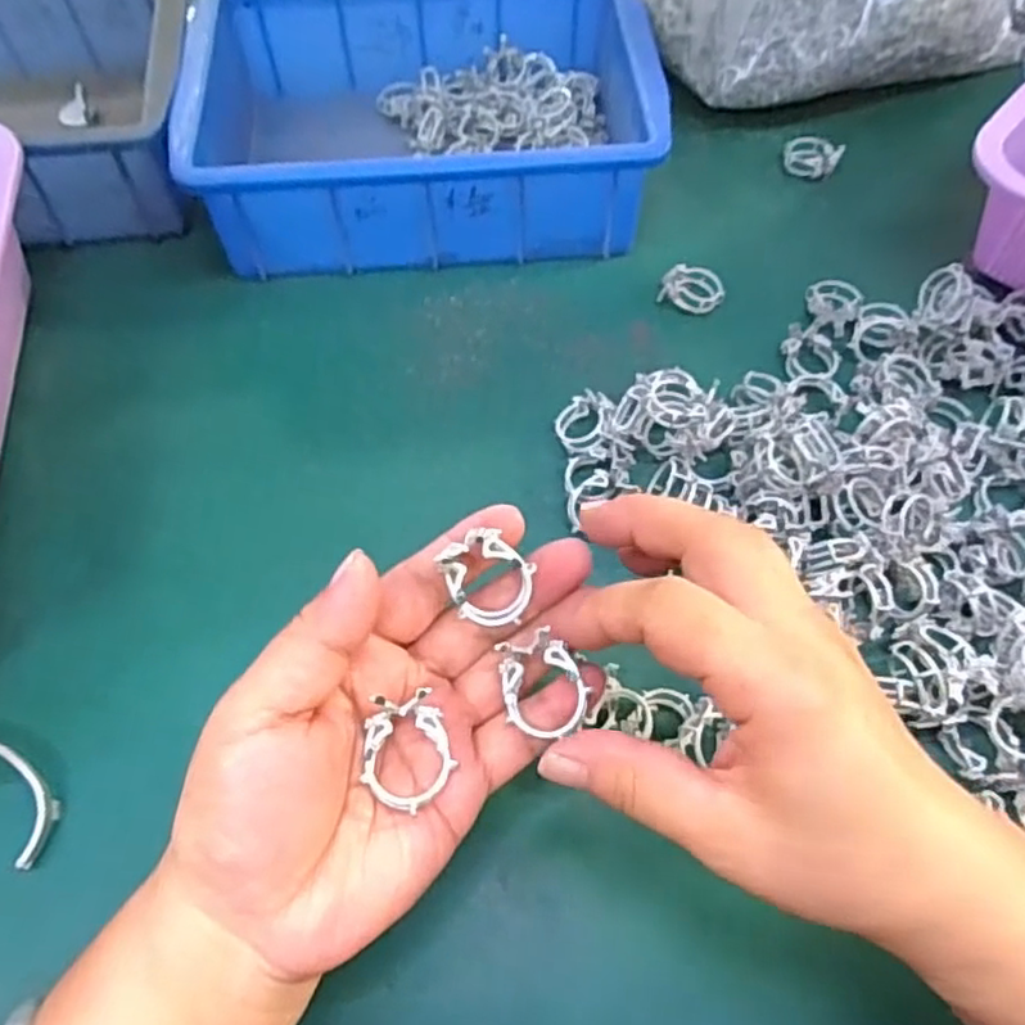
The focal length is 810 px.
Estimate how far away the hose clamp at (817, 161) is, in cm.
48.3
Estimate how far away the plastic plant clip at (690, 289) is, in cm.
43.2
